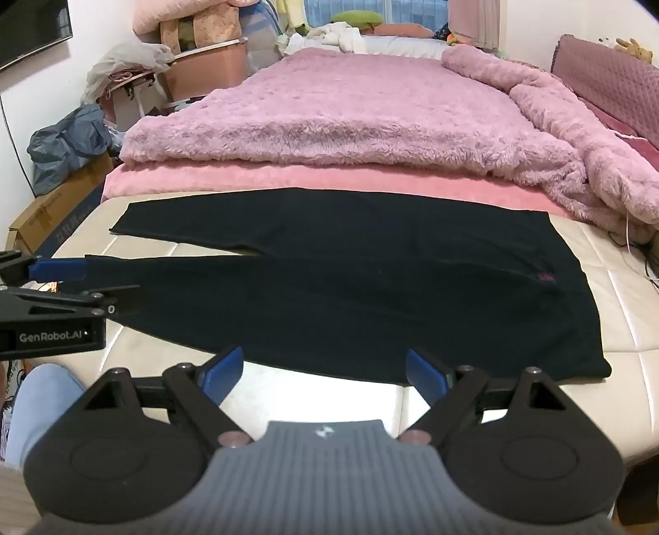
Say whether the spot at pixel (543, 161) is located less than 86 cm from the camera that shot this. Answer yes or no.
=> yes
depth from camera for the spot at pixel (548, 109)
=> 64.1 cm
the depth at the spot at pixel (166, 44)?
=> 140.3 cm
Please tell me the depth of the spot at pixel (523, 194) as seen from the camera.
=> 55.2 cm
From where this photo was taken, how far away is the spot at pixel (421, 238)?
=> 45.6 cm
please estimate depth for the spot at pixel (526, 208)
=> 53.5 cm
Estimate the true distance between the spot at pixel (523, 194) and the spot at pixel (526, 208).
=> 3.8 cm
Need depth of the spot at pixel (308, 259) from the camera.
=> 43.9 cm
